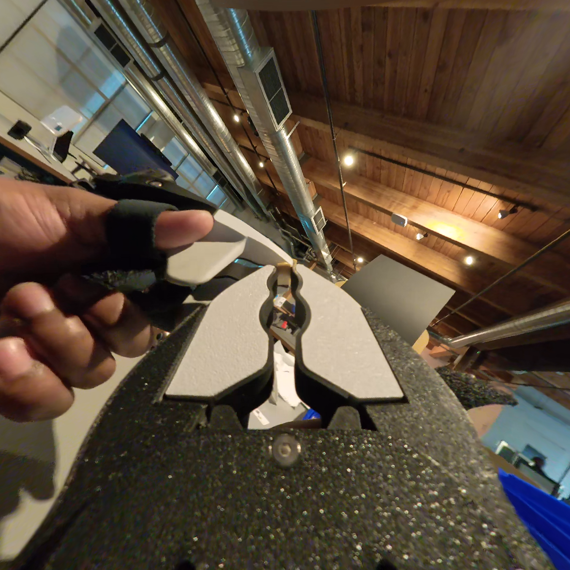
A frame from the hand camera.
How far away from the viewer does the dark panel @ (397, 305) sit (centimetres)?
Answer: 77.5cm
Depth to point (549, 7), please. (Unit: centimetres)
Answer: 126.6cm
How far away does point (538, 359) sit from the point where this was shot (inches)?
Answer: 137.9in
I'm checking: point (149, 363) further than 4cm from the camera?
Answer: yep
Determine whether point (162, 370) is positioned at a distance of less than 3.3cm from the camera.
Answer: nope
